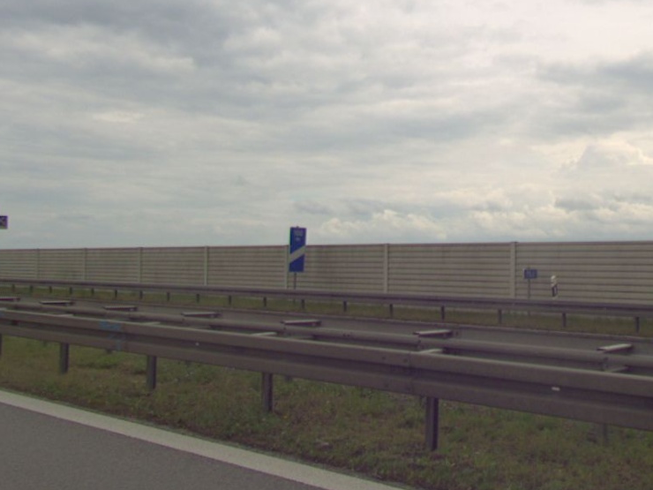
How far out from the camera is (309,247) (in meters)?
30.4

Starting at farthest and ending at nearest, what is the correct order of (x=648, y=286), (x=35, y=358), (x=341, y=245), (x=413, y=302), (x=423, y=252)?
(x=341, y=245), (x=423, y=252), (x=413, y=302), (x=648, y=286), (x=35, y=358)

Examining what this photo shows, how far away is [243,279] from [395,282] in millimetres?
7859

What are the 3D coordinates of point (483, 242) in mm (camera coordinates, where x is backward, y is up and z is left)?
(-24659, 69, -4466)

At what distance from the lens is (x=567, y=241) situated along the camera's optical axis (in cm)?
2248

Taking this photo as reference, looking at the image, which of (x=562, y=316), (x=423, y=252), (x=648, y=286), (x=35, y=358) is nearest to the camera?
(x=35, y=358)

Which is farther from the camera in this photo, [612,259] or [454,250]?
[454,250]

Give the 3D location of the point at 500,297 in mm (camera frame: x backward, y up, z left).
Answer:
(-24063, -1443, -4861)

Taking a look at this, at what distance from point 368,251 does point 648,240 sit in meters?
9.89

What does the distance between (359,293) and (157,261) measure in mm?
14383

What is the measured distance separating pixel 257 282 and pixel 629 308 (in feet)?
53.4

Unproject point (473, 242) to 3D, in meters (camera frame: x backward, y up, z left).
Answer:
(-24.88, 0.07, -4.23)

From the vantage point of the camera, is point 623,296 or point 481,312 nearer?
point 623,296

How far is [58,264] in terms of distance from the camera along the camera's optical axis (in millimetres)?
44545

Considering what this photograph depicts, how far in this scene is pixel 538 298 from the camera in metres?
23.1

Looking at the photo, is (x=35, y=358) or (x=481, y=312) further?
(x=481, y=312)

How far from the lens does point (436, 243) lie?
85.3ft

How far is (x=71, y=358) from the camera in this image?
1227cm

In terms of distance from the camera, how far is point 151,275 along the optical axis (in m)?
38.2

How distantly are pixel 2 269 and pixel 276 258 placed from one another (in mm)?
23512

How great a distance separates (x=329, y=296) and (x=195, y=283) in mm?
10004

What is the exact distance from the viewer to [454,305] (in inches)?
910

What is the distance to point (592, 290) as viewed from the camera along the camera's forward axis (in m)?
21.9
